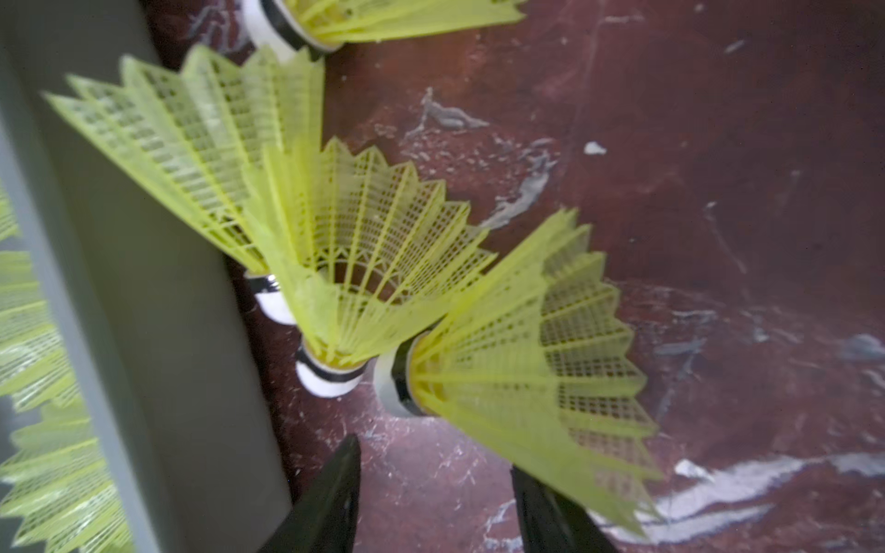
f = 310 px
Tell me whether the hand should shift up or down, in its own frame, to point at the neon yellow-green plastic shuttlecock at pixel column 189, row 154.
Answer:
Up
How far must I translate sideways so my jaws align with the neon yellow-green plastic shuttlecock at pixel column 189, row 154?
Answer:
Left by 0.065m
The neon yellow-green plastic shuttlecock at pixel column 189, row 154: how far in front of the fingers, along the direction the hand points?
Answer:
0.023m
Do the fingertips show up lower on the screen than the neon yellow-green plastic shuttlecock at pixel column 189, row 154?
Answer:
Yes
